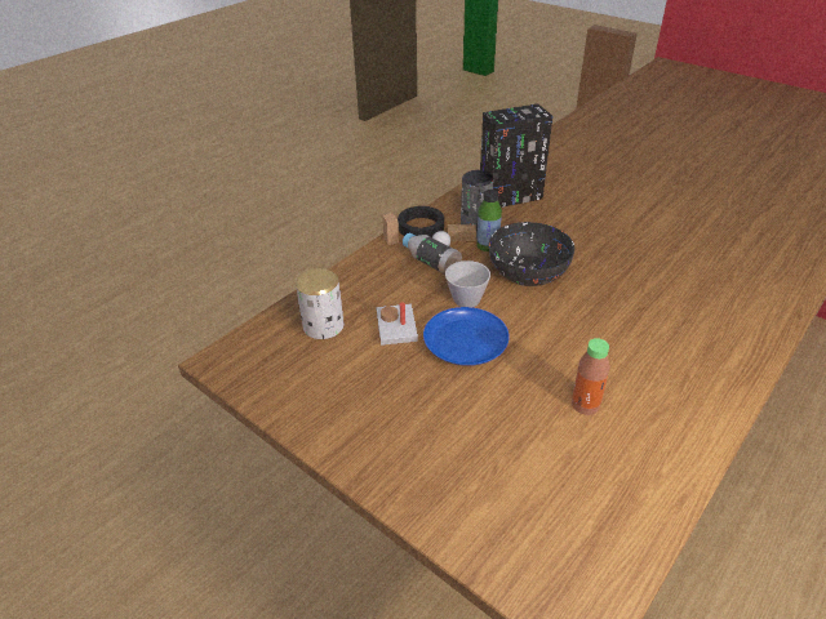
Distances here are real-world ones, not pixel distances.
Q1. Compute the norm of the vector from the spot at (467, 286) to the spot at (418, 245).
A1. 13.7cm

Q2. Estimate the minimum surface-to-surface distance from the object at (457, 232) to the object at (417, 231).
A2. 1.4cm

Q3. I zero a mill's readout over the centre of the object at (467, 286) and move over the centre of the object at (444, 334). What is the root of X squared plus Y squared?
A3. 12.0cm

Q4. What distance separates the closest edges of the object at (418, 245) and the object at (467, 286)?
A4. 3.7cm

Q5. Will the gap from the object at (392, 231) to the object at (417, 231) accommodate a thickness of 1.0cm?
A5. yes

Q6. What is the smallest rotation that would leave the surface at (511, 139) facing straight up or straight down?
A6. 90 deg

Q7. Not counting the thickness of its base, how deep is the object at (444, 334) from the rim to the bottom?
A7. 1.5cm

